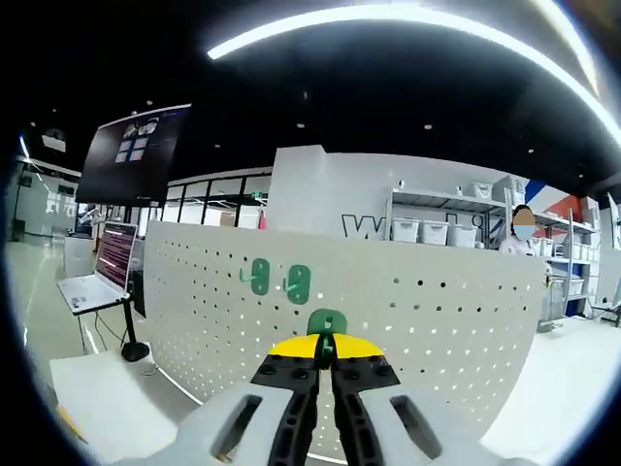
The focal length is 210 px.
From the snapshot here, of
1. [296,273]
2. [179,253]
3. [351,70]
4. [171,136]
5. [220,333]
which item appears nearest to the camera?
[296,273]

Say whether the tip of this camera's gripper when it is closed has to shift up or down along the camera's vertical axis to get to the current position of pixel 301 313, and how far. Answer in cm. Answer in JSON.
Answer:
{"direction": "down", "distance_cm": 2.7}

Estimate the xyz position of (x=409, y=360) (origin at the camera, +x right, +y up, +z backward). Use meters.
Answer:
(0.095, -0.133, -0.181)

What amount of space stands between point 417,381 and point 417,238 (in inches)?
80.20

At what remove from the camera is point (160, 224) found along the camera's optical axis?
312 mm

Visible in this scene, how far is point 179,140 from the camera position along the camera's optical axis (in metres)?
0.454

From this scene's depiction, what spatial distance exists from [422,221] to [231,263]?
81.62 inches

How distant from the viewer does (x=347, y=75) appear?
1531 mm

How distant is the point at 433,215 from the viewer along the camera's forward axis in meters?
2.444

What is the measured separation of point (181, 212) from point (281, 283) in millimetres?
5350

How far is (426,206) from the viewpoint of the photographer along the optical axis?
2402 mm

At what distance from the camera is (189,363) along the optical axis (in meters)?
0.269

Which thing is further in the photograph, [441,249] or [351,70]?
[351,70]

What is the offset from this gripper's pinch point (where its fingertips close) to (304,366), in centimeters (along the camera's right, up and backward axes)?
(-1.9, 0.5, 5.8)

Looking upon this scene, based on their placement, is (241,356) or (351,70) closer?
(241,356)

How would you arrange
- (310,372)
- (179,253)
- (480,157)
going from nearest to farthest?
(310,372), (179,253), (480,157)

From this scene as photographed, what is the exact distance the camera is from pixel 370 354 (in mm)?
83

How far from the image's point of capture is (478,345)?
0.160 metres

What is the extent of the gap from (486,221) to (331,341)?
313.5 centimetres

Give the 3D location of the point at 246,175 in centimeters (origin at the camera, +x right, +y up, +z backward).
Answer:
(-154.4, 128.9, -382.4)

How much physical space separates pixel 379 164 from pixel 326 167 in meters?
0.770

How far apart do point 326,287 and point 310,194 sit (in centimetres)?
264.2

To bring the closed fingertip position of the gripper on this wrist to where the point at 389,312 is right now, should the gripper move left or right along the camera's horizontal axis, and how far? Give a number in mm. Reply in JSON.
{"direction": "right", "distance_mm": 57}

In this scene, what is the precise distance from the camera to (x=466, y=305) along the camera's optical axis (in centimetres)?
17.1

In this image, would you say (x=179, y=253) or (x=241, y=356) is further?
(x=179, y=253)

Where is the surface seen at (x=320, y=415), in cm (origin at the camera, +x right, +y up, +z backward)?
(-0.3, -23.6, -20.0)

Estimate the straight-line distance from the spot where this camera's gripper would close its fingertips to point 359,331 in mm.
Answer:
88
